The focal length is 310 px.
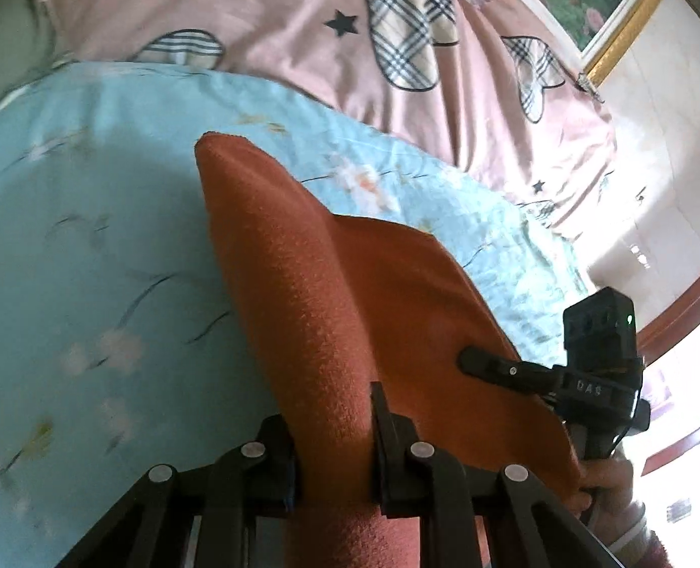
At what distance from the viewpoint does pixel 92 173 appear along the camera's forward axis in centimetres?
18.4

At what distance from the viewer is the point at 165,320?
6.63 inches

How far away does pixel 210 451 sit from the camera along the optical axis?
137mm

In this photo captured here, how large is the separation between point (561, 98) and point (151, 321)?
79.9 cm

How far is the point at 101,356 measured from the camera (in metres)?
0.133

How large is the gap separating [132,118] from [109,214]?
137mm

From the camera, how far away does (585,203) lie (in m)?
0.697

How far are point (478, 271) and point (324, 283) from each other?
351 mm

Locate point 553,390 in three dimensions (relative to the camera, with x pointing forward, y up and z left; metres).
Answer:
(0.152, -0.062, -0.125)

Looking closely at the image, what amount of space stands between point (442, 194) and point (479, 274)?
150 millimetres

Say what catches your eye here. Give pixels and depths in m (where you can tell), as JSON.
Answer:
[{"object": "rust-orange fleece cloth", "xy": [303, 294], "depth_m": 0.111}, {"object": "light-blue floral bedsheet", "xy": [65, 253]}]

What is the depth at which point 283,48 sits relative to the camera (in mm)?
333

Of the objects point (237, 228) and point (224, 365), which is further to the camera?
point (224, 365)

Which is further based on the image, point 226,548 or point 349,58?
point 349,58

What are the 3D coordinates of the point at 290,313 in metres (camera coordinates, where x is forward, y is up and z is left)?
(0.105, -0.010, 0.021)

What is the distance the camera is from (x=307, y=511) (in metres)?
0.071

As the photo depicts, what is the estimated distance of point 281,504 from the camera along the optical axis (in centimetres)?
6.0

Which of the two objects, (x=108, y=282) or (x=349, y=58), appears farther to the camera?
(x=349, y=58)
